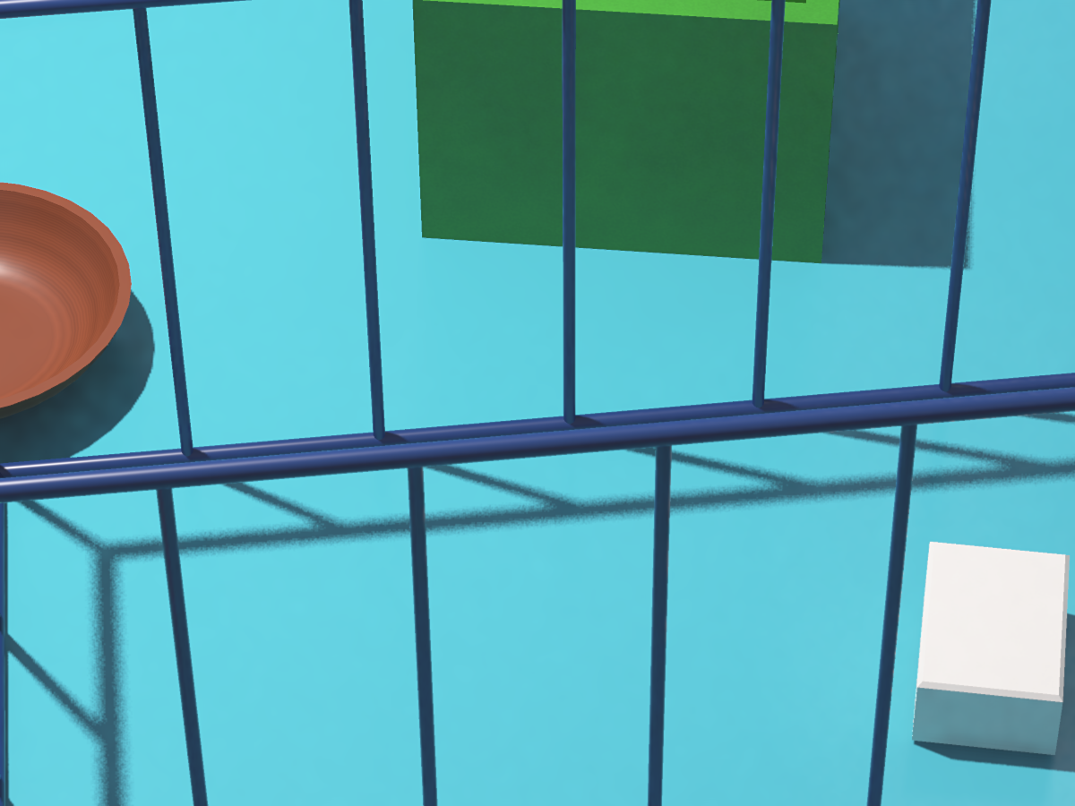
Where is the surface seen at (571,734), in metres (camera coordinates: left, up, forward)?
(-0.008, -0.075, 0.781)

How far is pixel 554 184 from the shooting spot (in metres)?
0.889

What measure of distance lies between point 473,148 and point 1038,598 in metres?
0.198

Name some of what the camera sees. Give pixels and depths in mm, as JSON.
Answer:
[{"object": "block", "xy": [992, 648], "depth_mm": 772}]

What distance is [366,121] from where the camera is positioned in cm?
77.6

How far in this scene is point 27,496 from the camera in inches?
25.04

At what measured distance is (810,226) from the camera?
88.9 cm

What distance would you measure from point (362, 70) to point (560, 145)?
123 mm

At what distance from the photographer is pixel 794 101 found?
861mm

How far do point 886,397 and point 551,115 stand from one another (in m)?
0.111

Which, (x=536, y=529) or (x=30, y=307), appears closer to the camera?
(x=536, y=529)

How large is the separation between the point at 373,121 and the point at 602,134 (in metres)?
0.091

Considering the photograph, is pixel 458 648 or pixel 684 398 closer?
pixel 458 648

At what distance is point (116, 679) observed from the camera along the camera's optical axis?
2.605 ft

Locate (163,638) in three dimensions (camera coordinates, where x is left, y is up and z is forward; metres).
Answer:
(0.087, -0.055, 0.803)

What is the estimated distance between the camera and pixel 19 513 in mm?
833

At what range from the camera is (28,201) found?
2.916ft
